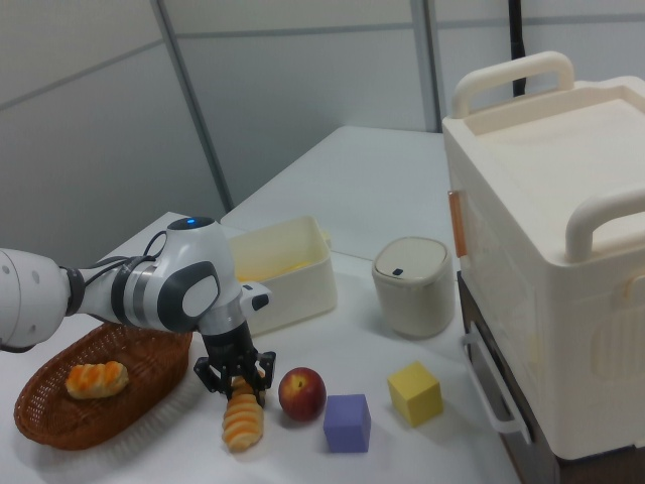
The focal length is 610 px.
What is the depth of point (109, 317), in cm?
87.7
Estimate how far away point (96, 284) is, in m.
0.86
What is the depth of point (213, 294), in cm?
87.7
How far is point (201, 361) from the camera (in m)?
1.03
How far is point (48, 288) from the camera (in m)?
0.65
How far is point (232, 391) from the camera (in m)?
1.06
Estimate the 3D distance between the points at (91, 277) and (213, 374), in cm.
29.8
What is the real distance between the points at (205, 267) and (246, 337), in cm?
16.9
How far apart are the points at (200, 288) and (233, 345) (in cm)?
15.1
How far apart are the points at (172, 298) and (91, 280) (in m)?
0.12
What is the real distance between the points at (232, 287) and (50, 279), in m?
0.32
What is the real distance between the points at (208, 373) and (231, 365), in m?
0.05
